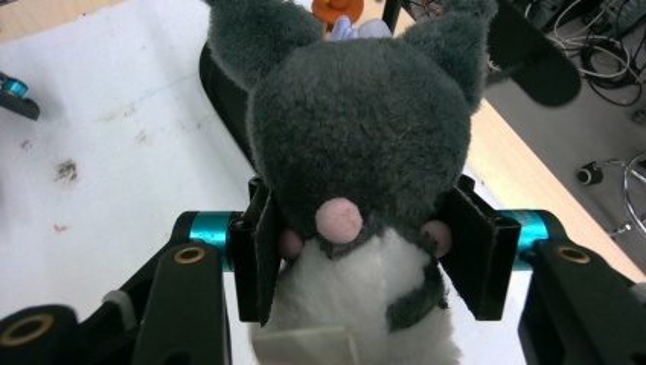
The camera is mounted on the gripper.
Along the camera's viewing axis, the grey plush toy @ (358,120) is 6.6 cm out.
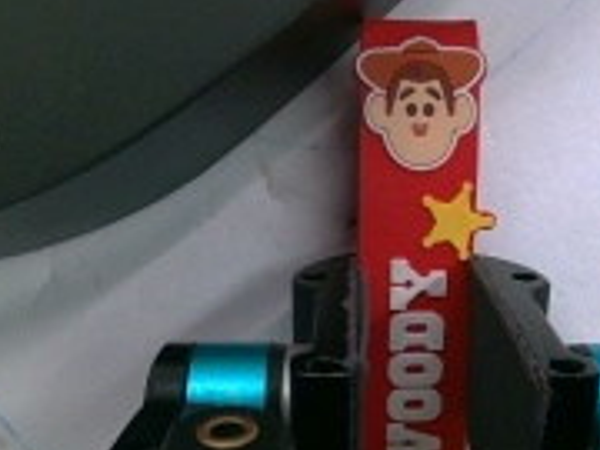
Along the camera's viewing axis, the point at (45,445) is 11.0 cm out.
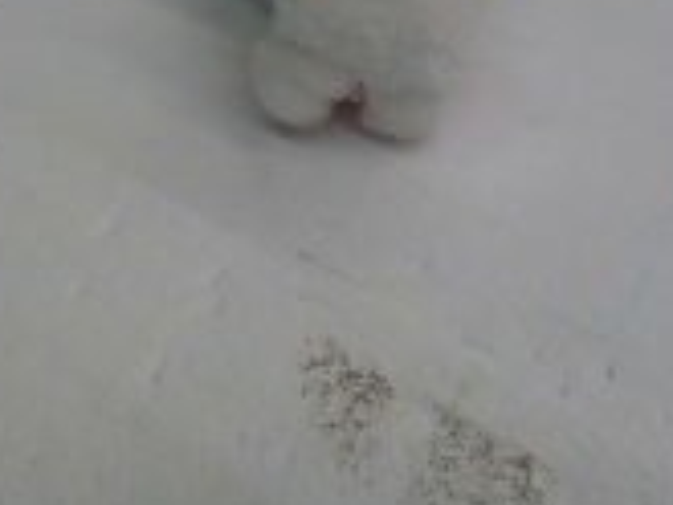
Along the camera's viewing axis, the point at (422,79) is 20.1 cm out.
